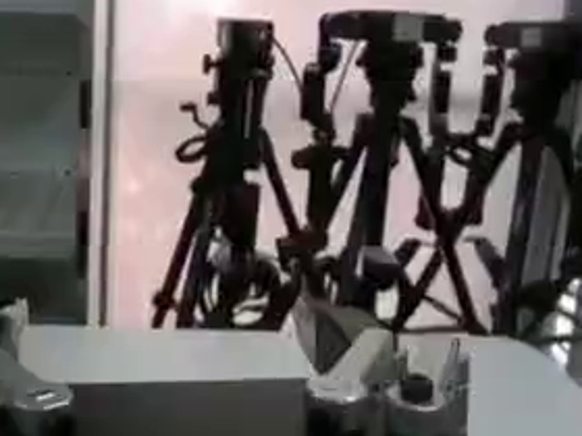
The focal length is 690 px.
Of the pair pixel <329, 32> and pixel <144, 123>, the one farther out is pixel <144, 123>.
By my estimate, pixel <337, 3> is 157cm from the camera.
The depth of pixel <501, 366> is 61cm.
